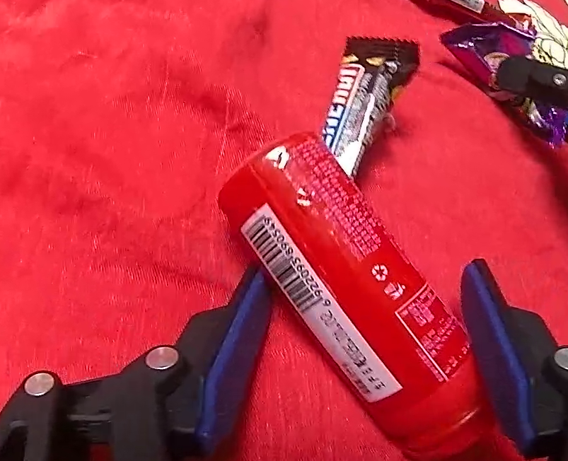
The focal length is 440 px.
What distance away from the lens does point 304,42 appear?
0.178 metres

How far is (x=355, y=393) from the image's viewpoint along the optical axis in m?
0.114

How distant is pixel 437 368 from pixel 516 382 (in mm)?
28

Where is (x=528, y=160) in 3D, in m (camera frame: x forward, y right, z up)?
(0.179, 0.113, 0.031)

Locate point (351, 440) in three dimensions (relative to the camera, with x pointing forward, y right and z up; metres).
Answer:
(0.107, 0.016, -0.057)

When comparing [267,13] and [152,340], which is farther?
[267,13]

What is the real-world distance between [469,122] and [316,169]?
0.109m

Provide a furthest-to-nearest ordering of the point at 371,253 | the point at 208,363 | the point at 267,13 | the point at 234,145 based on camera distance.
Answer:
the point at 267,13, the point at 234,145, the point at 371,253, the point at 208,363

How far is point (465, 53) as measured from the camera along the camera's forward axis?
0.629ft

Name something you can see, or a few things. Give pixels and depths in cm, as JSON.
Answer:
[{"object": "dark snack bar wrapper", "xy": [368, 96], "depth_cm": 14.2}, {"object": "purple wrapper", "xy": [493, 54], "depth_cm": 18.8}, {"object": "red can", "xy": [354, 295], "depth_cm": 10.2}, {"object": "red floral cloth", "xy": [78, 61], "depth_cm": 14.6}]

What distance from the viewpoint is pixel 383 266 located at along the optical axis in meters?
0.104

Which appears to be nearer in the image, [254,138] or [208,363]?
[208,363]

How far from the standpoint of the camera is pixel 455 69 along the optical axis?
0.654ft

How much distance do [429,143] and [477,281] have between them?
81 mm

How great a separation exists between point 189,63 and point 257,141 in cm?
4.0

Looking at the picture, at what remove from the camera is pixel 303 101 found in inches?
6.24

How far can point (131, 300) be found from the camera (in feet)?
0.370

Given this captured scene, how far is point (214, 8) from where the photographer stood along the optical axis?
0.543ft
